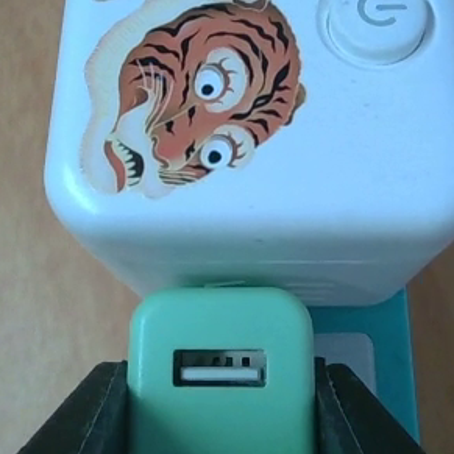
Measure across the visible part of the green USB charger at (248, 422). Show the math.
True size ≈ 2.1 cm
Opposite edges: (130, 422), (314, 422)
Apparent size = 314 - 130 = 184 px
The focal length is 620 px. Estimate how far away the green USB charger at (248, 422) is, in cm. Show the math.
Depth = focal length * true size / apparent size = 620 * 2.1 / 184 = 7.1 cm
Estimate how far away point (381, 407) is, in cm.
7.3
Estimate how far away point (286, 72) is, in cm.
7.8
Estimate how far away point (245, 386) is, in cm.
8.1
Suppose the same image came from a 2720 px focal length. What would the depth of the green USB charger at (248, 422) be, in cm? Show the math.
Depth = focal length * true size / apparent size = 2720 * 2.1 / 184 = 31.0 cm
